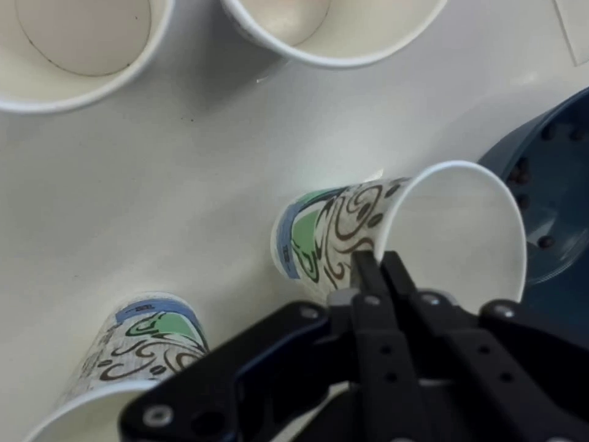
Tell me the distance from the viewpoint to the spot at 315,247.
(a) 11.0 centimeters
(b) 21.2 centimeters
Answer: (b) 21.2 centimeters
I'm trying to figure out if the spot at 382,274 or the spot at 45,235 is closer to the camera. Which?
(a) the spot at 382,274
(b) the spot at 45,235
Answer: (a) the spot at 382,274
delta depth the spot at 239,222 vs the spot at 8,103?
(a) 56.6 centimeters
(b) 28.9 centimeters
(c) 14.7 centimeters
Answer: (c) 14.7 centimeters
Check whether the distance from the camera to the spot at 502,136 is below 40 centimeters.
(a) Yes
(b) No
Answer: (a) Yes
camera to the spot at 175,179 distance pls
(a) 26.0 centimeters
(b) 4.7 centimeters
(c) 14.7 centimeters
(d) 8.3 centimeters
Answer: (a) 26.0 centimeters
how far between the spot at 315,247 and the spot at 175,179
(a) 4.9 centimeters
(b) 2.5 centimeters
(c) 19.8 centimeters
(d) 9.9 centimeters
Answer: (d) 9.9 centimeters
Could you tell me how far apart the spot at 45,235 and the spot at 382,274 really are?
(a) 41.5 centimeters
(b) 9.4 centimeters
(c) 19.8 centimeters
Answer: (c) 19.8 centimeters
